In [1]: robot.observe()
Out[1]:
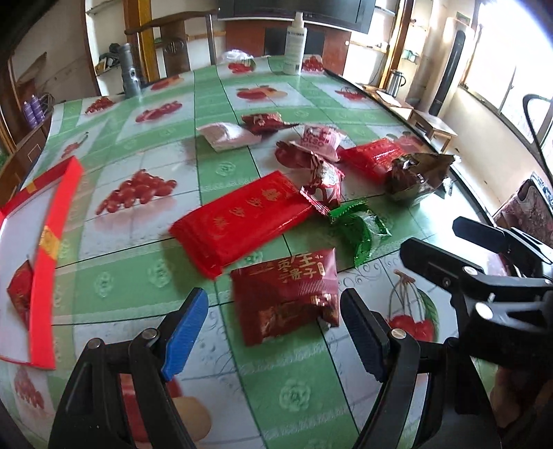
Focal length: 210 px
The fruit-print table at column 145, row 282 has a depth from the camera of 5 inches.
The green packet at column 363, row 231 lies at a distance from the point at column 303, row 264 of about 2 inches.
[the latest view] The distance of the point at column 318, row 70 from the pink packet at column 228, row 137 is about 18 inches.
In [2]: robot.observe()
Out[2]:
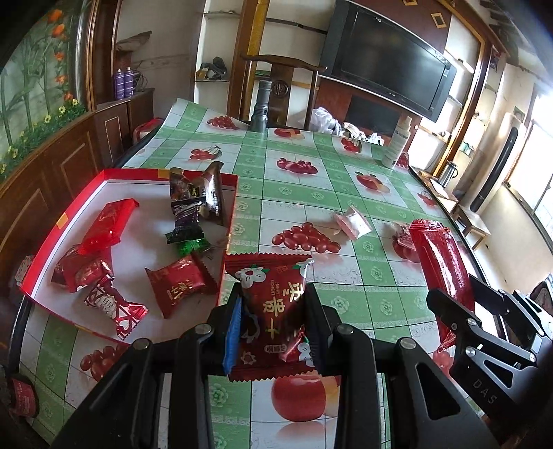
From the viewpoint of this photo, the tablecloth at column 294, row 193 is 14 inches away.
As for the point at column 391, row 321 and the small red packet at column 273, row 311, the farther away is the point at column 391, row 321.
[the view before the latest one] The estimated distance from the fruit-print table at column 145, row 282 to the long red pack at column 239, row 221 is 3 inches.
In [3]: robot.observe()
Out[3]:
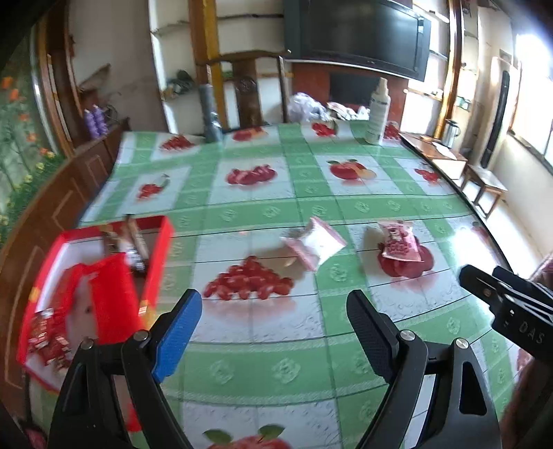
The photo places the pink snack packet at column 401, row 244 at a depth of 9 inches.
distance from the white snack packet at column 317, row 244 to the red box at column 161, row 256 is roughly 7 inches
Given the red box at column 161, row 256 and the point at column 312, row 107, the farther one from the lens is the point at column 312, row 107.
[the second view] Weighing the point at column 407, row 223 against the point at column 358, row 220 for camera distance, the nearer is the point at column 358, row 220.
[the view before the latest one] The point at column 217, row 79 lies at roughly 43 inches from the camera.
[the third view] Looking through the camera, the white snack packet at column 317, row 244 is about 9 inches away.
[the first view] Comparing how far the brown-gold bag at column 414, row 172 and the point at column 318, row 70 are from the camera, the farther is the point at column 318, row 70.
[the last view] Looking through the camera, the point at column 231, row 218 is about 11 inches away.
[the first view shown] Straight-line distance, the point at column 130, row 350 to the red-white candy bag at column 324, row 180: 6 inches.
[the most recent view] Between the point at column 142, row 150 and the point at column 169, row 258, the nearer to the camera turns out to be the point at column 169, row 258.
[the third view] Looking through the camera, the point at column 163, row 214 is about 12 inches away.
